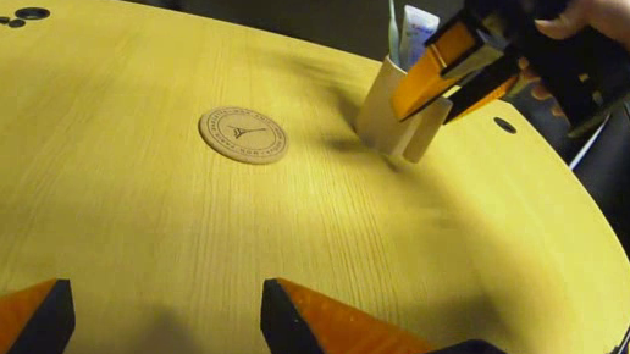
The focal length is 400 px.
Estimate the camera's range to the cup located at x=380, y=109. Give it in cm. Just the number. Answer: 41.7
Identify whichever of the coaster located at x=242, y=133 and the spot at x=351, y=297 lies farther from the camera. Answer: coaster located at x=242, y=133
Now find how far the coaster located at x=242, y=133 is from the spot at x=475, y=54. Give it in cm. Just the number. Answer: 22.3
In three-dimensional space, how far apart are the cup located at x=380, y=109 and the spot at x=263, y=338 in cm? Just the number. Answer: 29.1
camera distance: the spot at x=421, y=140 less than the spot at x=475, y=54? Answer: nope
How far does the spot at x=372, y=324 lie from the point of view of this shot in cm? Just the number. Answer: 13.0
Is the spot at x=286, y=352 farther from the camera than the spot at x=263, y=338? Answer: nope
